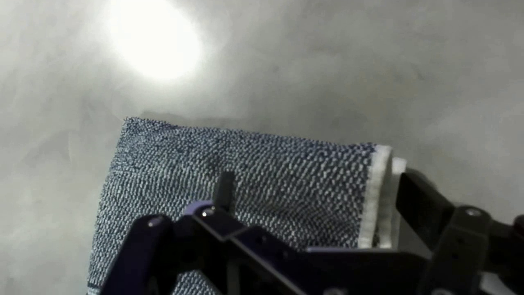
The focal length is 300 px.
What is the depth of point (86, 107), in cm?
30.0
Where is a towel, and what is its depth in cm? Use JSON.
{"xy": [315, 189], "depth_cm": 16.6}
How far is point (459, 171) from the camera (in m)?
0.186
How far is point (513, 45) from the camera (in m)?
0.186
